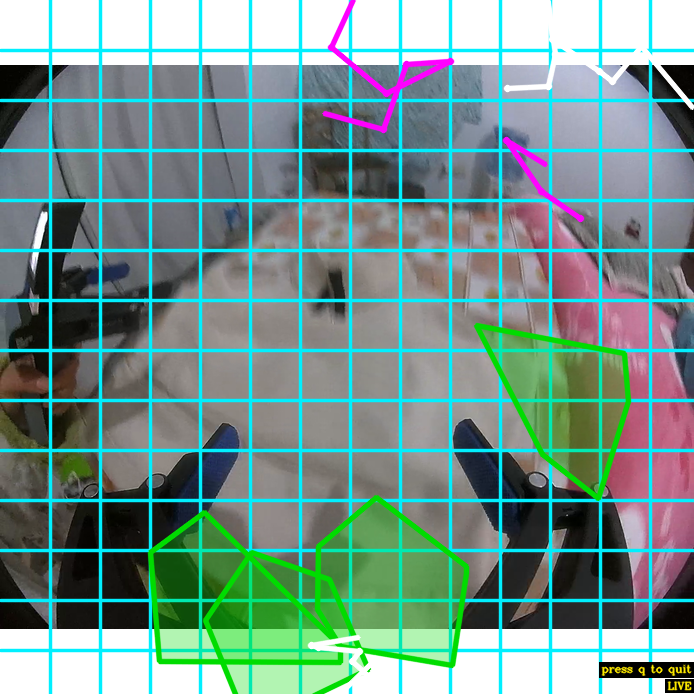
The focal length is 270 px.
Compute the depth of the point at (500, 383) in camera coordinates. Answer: 232 mm
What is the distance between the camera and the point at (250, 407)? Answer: 240 mm
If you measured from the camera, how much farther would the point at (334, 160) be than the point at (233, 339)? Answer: 980 mm
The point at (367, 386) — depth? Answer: 250 mm
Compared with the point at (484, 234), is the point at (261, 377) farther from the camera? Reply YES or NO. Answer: NO
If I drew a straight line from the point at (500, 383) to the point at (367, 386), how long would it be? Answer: 135 mm
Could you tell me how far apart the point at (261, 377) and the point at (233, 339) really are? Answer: 69 mm
